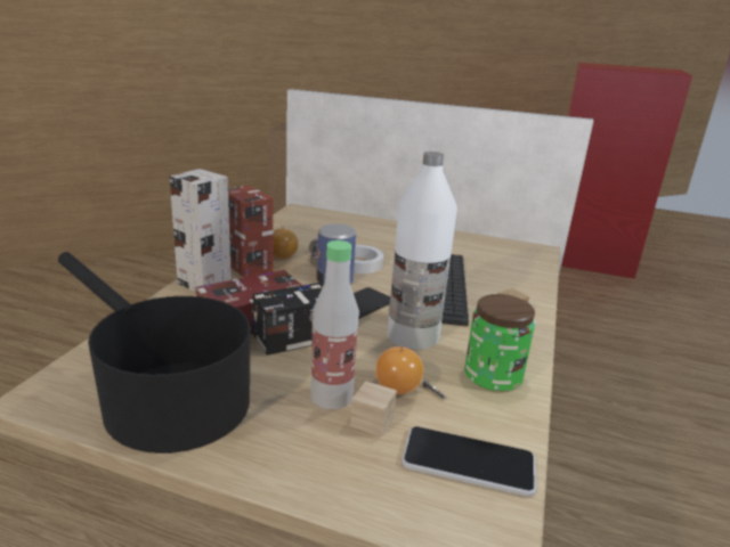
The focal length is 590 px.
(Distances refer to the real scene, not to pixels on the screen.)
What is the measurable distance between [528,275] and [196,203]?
699mm

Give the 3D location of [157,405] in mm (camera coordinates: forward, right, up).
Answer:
(671, -240, -153)

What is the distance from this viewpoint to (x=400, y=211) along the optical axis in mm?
894

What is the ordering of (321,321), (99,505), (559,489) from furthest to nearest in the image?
(559,489), (99,505), (321,321)

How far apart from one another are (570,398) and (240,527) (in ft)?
4.600

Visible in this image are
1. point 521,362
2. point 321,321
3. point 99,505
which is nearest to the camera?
point 321,321

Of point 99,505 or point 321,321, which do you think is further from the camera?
point 99,505

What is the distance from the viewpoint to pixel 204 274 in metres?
1.067

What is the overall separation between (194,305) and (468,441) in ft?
1.378

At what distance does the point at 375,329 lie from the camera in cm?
101.0

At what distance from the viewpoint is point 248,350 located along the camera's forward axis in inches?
29.42

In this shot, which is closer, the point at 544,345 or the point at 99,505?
the point at 544,345

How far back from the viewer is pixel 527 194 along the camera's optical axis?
1402 millimetres

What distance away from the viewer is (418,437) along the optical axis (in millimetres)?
755

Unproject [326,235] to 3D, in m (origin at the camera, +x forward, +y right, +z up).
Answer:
(1.103, -0.072, 0.072)

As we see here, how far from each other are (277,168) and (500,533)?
7.079 feet

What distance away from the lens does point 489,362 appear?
0.850 m

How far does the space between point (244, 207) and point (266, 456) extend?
20.69 inches

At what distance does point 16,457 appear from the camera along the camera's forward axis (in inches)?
73.87

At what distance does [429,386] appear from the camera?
0.859 m

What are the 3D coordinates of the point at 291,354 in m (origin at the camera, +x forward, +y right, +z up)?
(0.921, -0.116, -0.128)

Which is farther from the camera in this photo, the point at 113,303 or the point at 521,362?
the point at 521,362

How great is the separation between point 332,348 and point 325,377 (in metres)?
0.048
